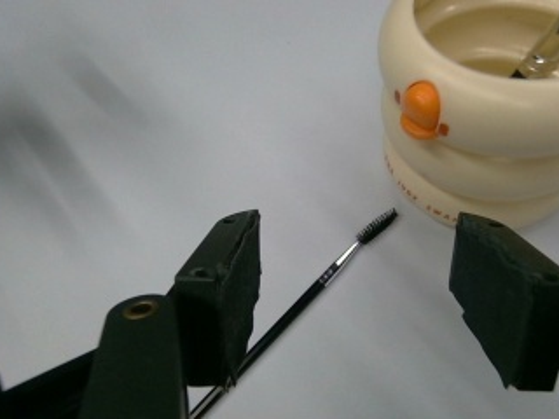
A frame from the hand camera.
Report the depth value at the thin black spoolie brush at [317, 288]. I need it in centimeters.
20.0 centimeters, roughly.
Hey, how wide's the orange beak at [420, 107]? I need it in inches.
About 0.5 inches, judging by the image.
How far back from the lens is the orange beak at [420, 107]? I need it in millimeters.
Its depth is about 130 millimeters.
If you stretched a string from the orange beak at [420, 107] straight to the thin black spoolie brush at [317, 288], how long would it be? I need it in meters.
Roughly 0.110 meters.
